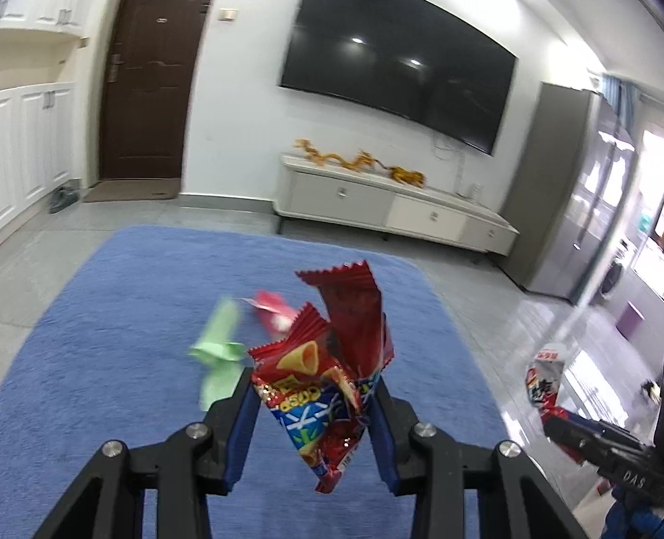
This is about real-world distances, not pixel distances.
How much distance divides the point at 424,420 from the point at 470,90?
2.100 m

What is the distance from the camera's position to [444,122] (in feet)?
5.527

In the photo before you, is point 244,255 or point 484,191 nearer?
point 244,255

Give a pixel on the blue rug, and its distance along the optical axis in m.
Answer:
[101, 358], 0.225 m

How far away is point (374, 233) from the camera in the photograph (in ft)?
6.596

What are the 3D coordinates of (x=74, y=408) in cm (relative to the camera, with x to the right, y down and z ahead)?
(-23.6, 12.2, 16.8)

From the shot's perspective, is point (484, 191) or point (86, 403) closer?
point (86, 403)

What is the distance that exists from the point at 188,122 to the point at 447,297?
1.798 m

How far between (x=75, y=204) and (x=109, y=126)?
78.5cm

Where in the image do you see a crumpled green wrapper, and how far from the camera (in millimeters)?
(218, 353), 225 millimeters

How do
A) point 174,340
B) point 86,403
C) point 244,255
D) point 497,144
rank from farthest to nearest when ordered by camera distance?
point 497,144 > point 244,255 > point 174,340 > point 86,403

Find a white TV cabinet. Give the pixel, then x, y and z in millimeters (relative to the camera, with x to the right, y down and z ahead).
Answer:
(392, 210), at (367, -359, 1720)

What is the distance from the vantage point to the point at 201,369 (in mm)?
258

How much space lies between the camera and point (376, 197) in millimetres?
1652

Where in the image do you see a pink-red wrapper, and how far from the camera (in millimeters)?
(273, 310), 321 millimeters

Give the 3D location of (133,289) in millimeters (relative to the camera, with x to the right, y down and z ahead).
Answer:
(-263, 21, 325)

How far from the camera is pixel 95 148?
1720mm

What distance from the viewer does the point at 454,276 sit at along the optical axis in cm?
179.2

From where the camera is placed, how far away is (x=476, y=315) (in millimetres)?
1444

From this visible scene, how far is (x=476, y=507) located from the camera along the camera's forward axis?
18.2 cm

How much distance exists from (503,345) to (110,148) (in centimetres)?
312.2
